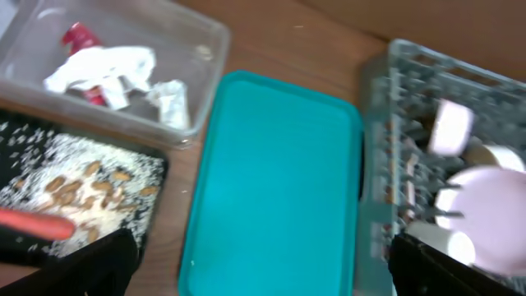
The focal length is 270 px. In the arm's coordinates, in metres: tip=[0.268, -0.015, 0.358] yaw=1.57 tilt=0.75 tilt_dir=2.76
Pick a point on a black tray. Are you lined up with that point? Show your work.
Black tray: pixel (157, 165)
Going straight down, the gripper lands at: (189, 216)
Gap right in the image: about -0.056 m
Gap up in the image: about 0.080 m
Image right, in the arm's axes = (cos(yaw), sin(yaw)) = (cos(1.57), sin(1.57)) = (0.001, 1.000)
Image up, in the arm's axes = (-sin(yaw), cos(yaw)) = (-1.000, 0.001)
Move = gap right * image right + gap up * image up = -0.056 * (0.001, 1.000) + 0.080 * (-1.000, 0.001) = (-0.080, -0.056) m
Target = tip + move = (0.268, -0.015) + (-0.080, -0.056) = (0.188, -0.071) m
Distance to move = sqrt((-0.080)^2 + (-0.056)^2) = 0.098 m
Lined up (within 0.02 m)? 0.098 >= 0.02, so no
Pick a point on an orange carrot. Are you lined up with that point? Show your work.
Orange carrot: pixel (33, 224)
Going straight down, the gripper lands at: (189, 216)
Gap right in the image: about -0.202 m
Gap up in the image: about -0.010 m
Image right, in the arm's axes = (cos(yaw), sin(yaw)) = (cos(1.57), sin(1.57)) = (0.001, 1.000)
Image up, in the arm's axes = (-sin(yaw), cos(yaw)) = (-1.000, 0.001)
Move = gap right * image right + gap up * image up = -0.202 * (0.001, 1.000) + (-0.010) * (-1.000, 0.001) = (0.010, -0.202) m
Target = tip + move = (0.268, -0.015) + (0.010, -0.202) = (0.278, -0.217) m
Distance to move = sqrt(0.010^2 + (-0.202)^2) = 0.202 m
Lined up (within 0.02 m)? 0.202 >= 0.02, so no
